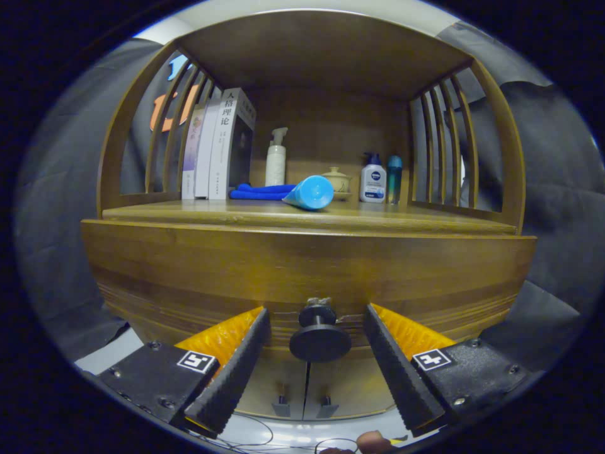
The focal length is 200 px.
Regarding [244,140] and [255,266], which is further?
[244,140]

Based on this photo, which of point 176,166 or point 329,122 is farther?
point 329,122

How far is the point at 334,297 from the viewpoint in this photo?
0.458ft

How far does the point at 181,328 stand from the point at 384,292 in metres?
0.191

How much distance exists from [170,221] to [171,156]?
0.250 m

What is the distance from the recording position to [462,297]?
13.9 centimetres

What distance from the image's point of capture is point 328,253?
13.5 centimetres

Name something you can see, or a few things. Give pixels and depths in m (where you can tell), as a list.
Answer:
- light blue tube (311, 192): 0.171 m
- white pump bottle (276, 158): 0.427 m
- round dark knob (319, 337): 0.101 m
- slim teal bottle (394, 178): 0.462 m
- folded blue cloth (261, 190): 0.354 m
- countertop (190, 210)

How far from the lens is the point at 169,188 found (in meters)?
0.314

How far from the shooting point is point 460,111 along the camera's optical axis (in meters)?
0.235

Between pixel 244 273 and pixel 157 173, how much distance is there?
0.285 meters

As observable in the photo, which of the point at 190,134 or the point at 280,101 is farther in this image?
the point at 280,101

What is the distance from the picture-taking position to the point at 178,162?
324 mm

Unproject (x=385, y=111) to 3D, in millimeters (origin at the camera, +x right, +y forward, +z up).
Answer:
(223, 441, 373)

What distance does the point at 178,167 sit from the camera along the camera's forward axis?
33.0 cm

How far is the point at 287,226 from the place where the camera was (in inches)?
5.68

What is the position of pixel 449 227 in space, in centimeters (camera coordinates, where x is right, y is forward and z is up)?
(12.1, 13.7, 0.0)

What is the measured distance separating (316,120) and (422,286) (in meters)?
0.491
